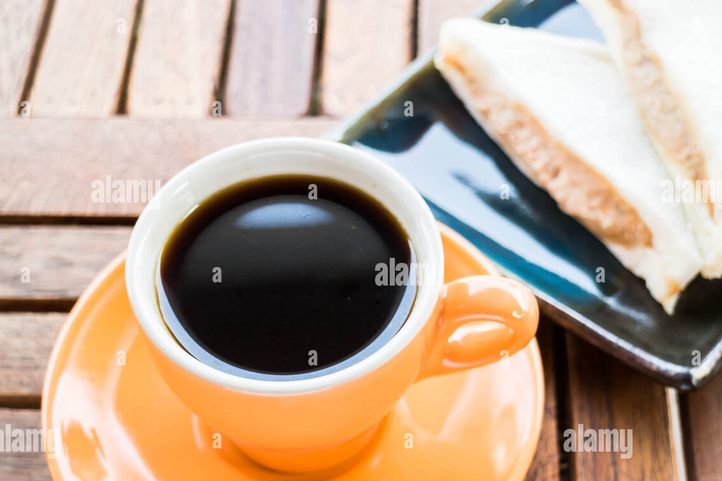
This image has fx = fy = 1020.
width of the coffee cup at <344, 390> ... 0.08 m
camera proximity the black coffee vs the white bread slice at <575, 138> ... the black coffee
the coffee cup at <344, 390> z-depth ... 0.24 m
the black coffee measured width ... 0.07 m
